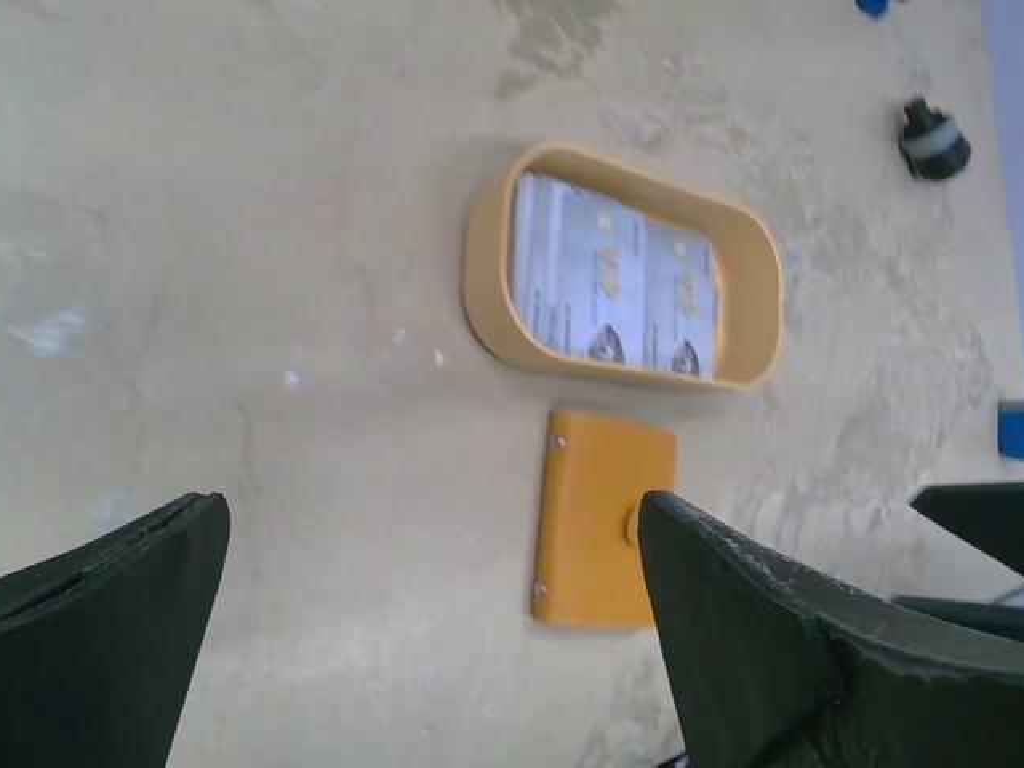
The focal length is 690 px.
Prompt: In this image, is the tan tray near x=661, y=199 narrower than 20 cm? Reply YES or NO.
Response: YES

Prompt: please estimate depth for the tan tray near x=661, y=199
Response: 14.3 in

